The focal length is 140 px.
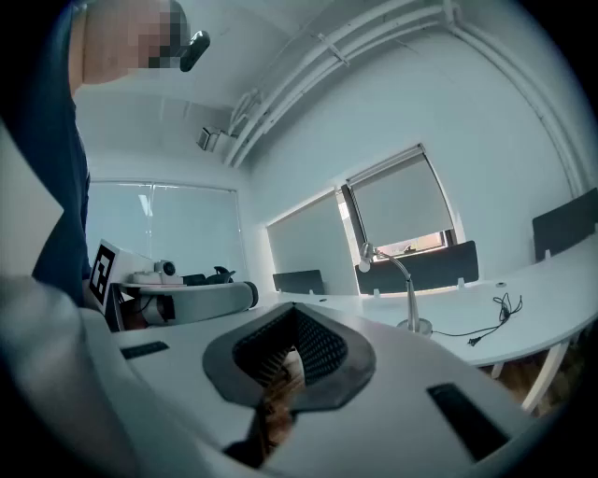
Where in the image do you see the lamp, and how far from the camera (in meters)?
[416, 326], 0.382 meters

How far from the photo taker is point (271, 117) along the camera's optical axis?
1.358m

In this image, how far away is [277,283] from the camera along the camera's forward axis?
1769 millimetres

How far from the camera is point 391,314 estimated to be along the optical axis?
61.6cm

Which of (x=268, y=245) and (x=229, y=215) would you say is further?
(x=268, y=245)

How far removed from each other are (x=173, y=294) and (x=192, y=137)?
2.831 metres

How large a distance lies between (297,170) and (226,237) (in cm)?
129.2

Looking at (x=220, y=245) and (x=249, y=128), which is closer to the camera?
(x=249, y=128)

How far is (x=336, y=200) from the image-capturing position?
52.69 inches

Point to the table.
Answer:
[542,303]

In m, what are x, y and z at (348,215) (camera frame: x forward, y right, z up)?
(1.354, 0.492, 0.207)

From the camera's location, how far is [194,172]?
5.525 feet

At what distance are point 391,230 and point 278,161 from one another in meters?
1.552

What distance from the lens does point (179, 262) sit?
1.389 m

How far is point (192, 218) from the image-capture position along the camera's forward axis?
1595 millimetres

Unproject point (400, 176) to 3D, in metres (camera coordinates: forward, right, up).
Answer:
(0.962, 0.834, 0.485)

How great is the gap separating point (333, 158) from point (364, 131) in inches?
14.42

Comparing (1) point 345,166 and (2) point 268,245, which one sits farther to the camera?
(2) point 268,245

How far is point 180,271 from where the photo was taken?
1.372m

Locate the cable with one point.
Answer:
[505,313]
